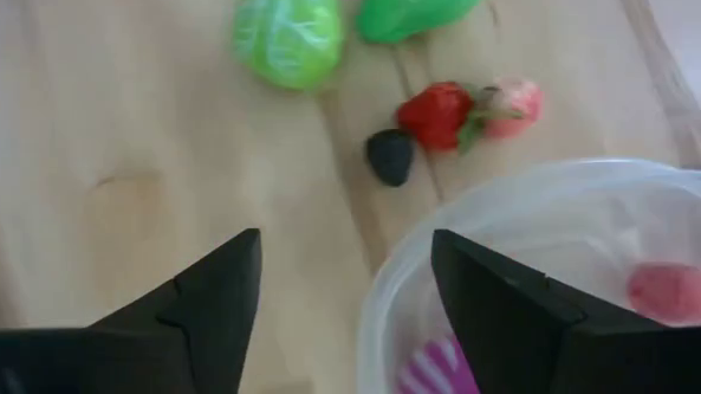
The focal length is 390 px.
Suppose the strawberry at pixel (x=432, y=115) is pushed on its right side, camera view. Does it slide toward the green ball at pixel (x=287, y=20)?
yes
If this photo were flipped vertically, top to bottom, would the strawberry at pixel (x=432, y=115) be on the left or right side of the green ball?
right
